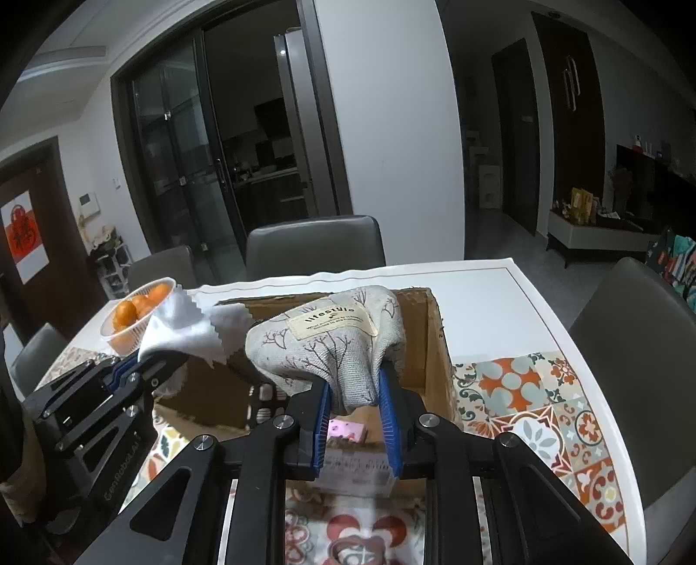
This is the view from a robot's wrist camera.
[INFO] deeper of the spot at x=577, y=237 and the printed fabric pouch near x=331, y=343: The spot at x=577, y=237
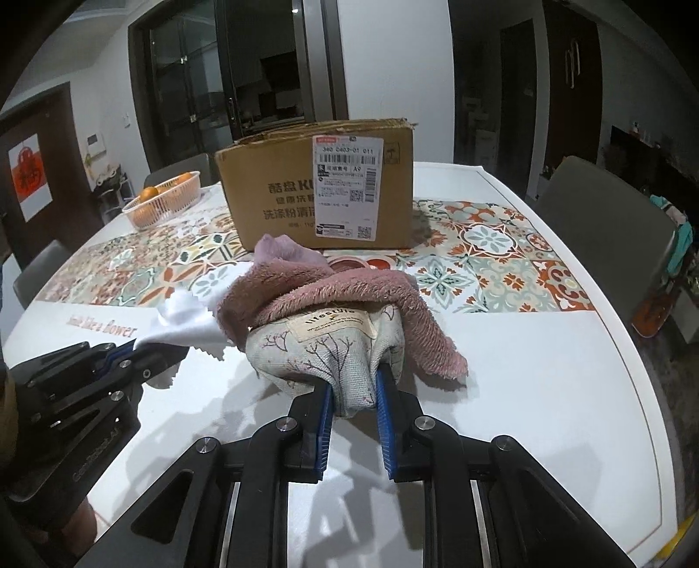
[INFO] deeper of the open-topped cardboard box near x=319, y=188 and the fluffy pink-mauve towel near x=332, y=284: The open-topped cardboard box
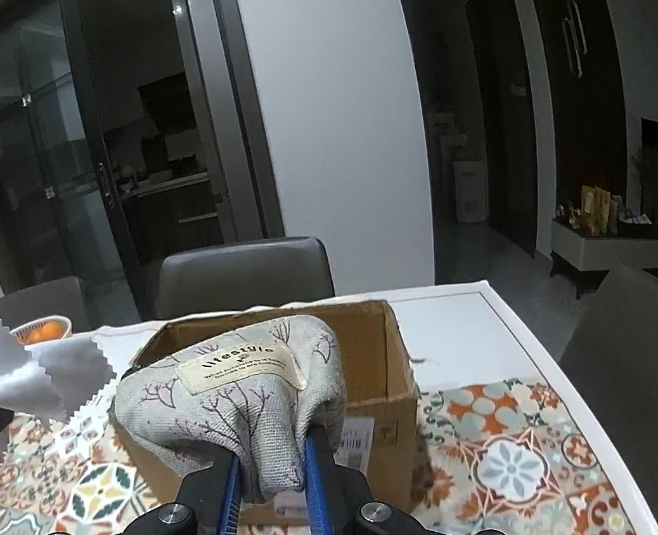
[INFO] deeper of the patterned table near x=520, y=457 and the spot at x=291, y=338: The patterned table near x=520, y=457
